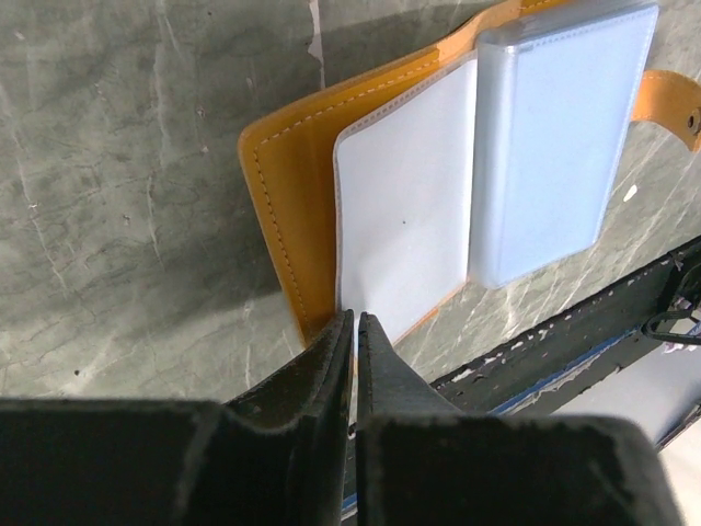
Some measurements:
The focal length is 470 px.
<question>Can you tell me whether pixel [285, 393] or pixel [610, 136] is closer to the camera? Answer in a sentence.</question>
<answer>I'd say pixel [285, 393].</answer>
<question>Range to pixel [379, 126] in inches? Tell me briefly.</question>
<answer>Close to 4.8 in.</answer>
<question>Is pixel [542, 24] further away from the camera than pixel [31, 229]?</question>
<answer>Yes</answer>
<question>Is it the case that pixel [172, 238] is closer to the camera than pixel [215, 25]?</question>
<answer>No</answer>
